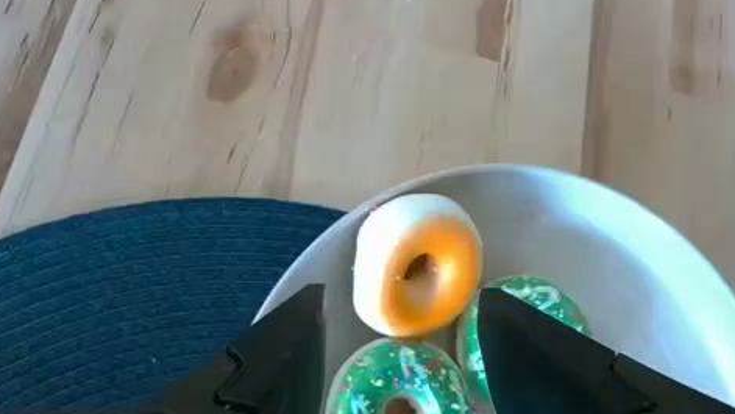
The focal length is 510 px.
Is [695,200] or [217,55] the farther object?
[695,200]

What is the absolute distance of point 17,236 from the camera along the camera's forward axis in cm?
17.8

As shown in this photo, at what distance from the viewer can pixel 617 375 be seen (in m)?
0.07

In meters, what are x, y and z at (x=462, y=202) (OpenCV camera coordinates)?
(0.035, -0.002, 0.189)

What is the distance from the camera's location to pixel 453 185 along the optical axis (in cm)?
18.4

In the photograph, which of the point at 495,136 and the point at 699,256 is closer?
the point at 699,256

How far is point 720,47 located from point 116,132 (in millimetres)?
301

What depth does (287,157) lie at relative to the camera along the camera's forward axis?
207mm

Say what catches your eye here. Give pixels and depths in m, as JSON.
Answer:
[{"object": "green-iced donut", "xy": [398, 402], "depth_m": 0.169}, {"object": "orange-iced donut", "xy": [414, 266], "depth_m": 0.172}]

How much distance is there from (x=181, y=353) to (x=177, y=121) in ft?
0.29

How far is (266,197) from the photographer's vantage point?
201 millimetres

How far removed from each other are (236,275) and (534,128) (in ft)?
0.48

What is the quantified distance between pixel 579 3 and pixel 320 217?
0.17 m

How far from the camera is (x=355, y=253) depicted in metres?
0.17

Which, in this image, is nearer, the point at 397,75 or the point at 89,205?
the point at 89,205

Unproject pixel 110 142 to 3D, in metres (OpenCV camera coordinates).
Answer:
(-0.099, -0.025, 0.194)

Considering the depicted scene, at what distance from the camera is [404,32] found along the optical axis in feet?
0.77

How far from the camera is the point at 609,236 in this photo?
0.20m
